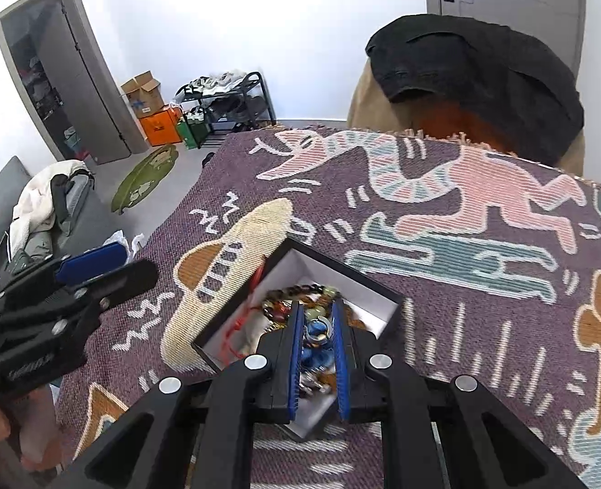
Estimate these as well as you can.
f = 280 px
Q: Tell me how far into the scene the woven throw at (473, 274) sits, measured from the camera. Give it in inches. A rough figure will do. Format: JSON
A: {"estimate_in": 9}
Q: nearer the camera? the green leaf-shaped mat at (146, 176) or the spot at (115, 257)
Format: JSON
A: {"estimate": "spot at (115, 257)"}
Q: I'm trying to tell which is farther from the camera, the spot at (438, 352) or the spot at (366, 389). Format: JSON
A: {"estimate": "spot at (438, 352)"}
Q: does the spot at (190, 250) sit closer to the lens than the spot at (383, 278) does
Format: JSON
A: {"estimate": false}
Q: The spot at (165, 103) or the spot at (243, 139): which one is farther away from the camera? Format: JSON
A: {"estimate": "spot at (165, 103)"}
Q: How distant is the woven throw at (473, 274) from the green leaf-shaped mat at (146, 176) (inches)? A rough figure will do. Format: JSON
A: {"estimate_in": 92}
